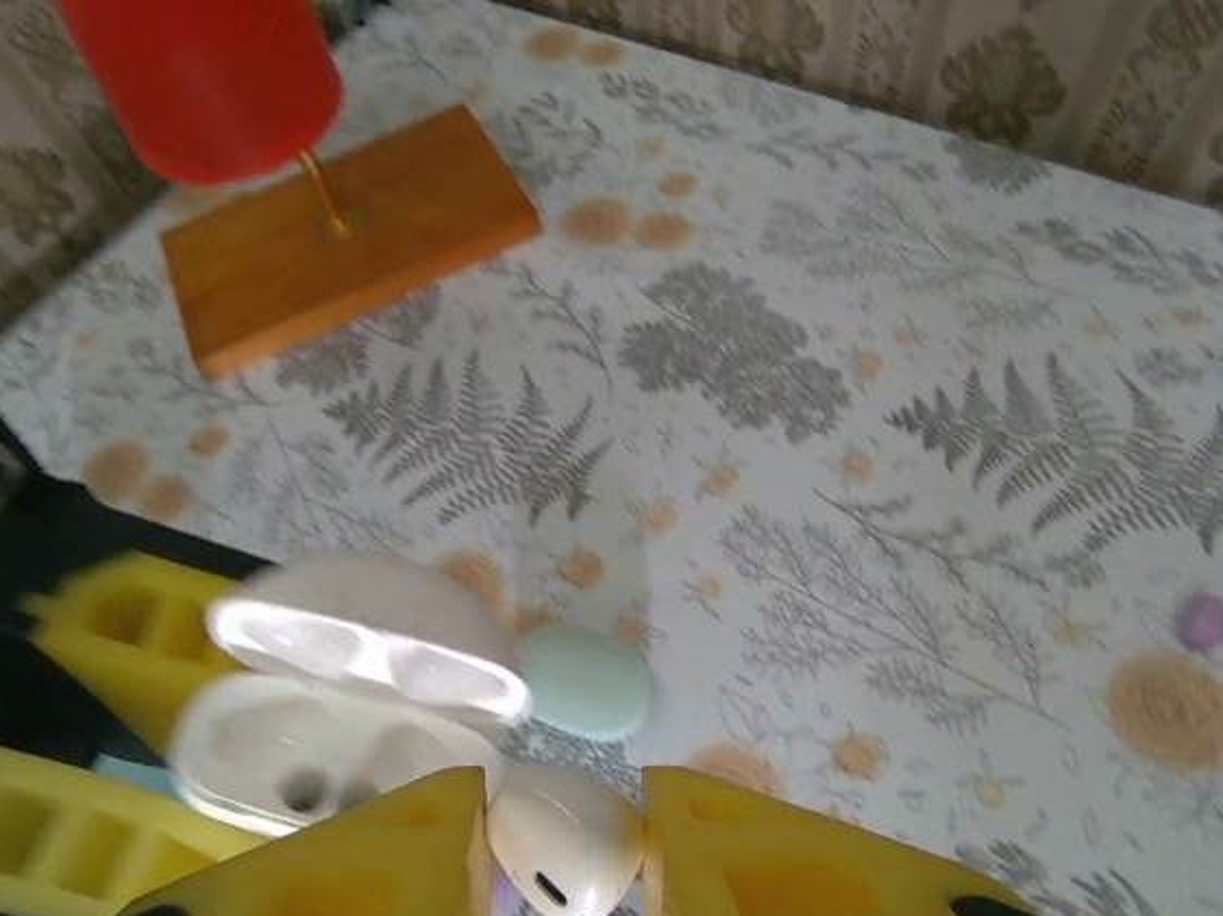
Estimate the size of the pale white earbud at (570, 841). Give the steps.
Actual size ≈ 1.5 cm
Endpoints: (530, 766), (608, 910)
Apparent size = √((608 − 530)² + (910 − 766)²) = 164 px
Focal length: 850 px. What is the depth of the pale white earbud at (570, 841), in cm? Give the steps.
Distance from the camera = focal length × actual size / apparent size = 850 × 1.5 / 164 = 7.8 cm
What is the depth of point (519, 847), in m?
0.083
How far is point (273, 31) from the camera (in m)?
0.280
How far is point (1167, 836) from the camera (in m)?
0.303
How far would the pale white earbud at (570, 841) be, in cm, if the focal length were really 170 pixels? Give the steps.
Distance from the camera = focal length × actual size / apparent size = 170 × 1.5 / 164 = 1.6 cm
